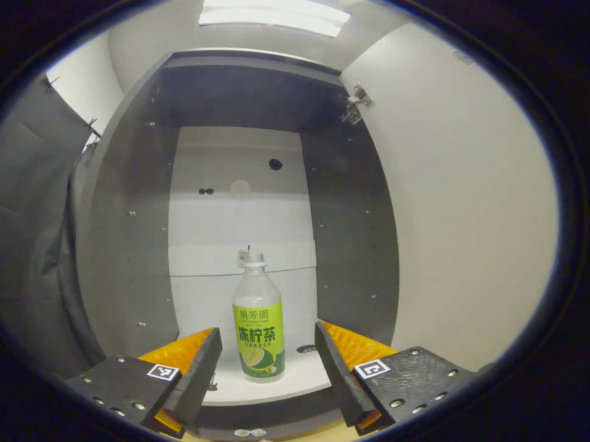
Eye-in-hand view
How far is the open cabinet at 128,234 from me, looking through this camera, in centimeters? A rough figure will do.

17 cm

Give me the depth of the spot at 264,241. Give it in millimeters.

444 mm

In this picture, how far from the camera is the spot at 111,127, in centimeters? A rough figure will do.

11 cm

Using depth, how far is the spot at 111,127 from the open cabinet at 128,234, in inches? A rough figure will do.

6 in

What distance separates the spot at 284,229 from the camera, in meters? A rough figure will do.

0.47 m

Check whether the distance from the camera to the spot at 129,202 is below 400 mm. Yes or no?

yes

